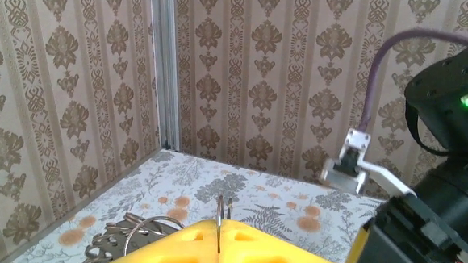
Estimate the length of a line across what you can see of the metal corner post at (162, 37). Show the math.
Physical span ≈ 5.4 cm
Endpoints: (153, 38), (175, 37)
Apparent span = √((175 - 153)² + (38 - 37)²) = 22 px
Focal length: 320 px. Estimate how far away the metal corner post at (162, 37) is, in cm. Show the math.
Depth = focal length · physical span / apparent span = 320 · 5.4 / 22 = 78.5 cm
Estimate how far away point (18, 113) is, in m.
0.490
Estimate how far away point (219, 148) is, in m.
0.846
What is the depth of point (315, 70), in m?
0.670
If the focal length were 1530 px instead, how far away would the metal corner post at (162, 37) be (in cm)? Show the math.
Depth = focal length · physical span / apparent span = 1530 · 5.4 / 22 = 375.5 cm
